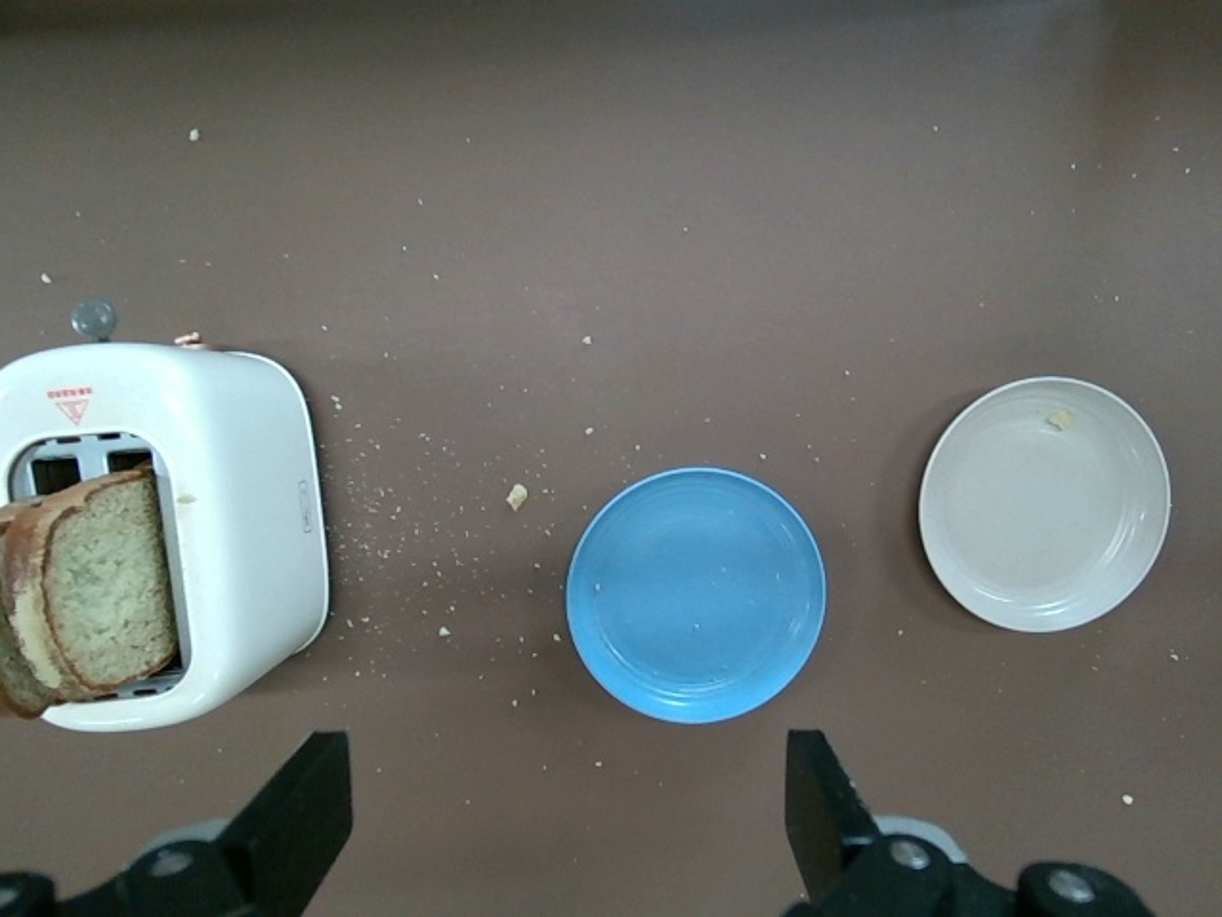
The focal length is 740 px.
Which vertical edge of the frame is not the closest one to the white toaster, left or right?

right

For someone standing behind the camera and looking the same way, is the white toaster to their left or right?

left

